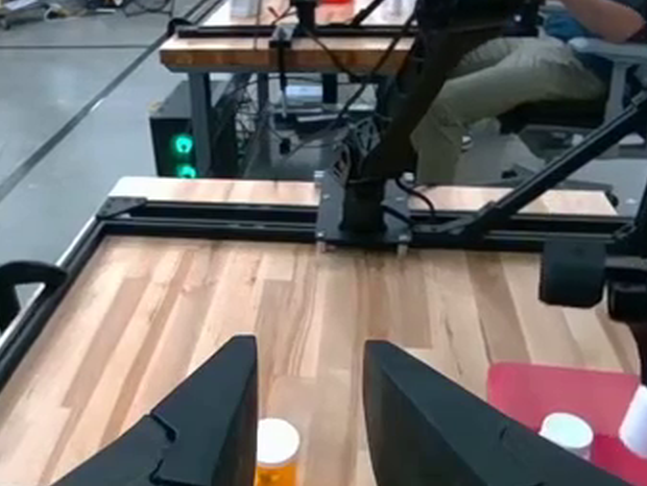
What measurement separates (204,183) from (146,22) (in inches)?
218.50

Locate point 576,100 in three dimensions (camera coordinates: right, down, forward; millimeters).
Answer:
(832, -468, 2160)

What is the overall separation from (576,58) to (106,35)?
456.9 cm

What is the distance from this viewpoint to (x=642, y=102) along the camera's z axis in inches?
28.89

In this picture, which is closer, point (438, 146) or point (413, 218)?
point (413, 218)

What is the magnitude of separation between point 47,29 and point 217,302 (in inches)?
231.28

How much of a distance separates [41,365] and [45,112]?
3.66m

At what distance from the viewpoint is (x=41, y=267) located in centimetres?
72.2

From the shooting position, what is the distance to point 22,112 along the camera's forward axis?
3.84m

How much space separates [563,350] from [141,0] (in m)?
6.43

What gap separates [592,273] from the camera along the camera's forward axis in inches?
16.71

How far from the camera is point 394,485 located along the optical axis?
0.288 ft

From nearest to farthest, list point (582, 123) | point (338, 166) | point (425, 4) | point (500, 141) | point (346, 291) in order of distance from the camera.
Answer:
point (425, 4) → point (346, 291) → point (338, 166) → point (582, 123) → point (500, 141)

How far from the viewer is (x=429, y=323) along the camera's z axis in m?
0.71

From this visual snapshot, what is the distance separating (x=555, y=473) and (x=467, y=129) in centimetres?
223.3

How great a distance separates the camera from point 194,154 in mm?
2283

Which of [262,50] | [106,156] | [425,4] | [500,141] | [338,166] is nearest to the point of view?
[425,4]

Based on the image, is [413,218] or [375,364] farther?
[413,218]

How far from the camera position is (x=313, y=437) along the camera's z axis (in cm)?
56.9

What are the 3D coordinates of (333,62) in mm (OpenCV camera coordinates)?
(23, -505, 1774)

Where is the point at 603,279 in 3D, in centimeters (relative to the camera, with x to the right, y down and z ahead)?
(18.3, 2.4, 42.8)

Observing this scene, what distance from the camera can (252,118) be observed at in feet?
9.44

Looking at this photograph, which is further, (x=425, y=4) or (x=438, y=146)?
(x=438, y=146)
